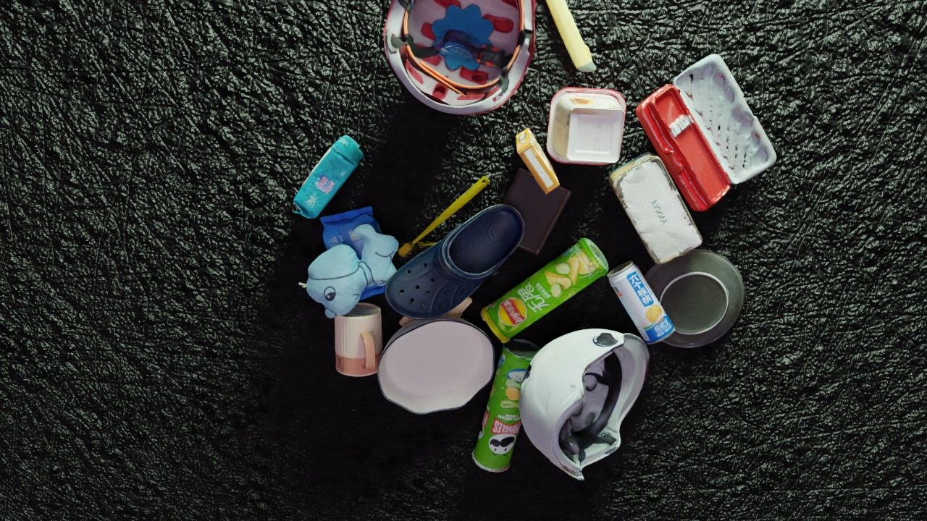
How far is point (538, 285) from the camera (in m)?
1.069
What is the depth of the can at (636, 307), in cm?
110.2
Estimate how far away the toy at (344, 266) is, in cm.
106.8
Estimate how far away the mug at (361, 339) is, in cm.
113.2
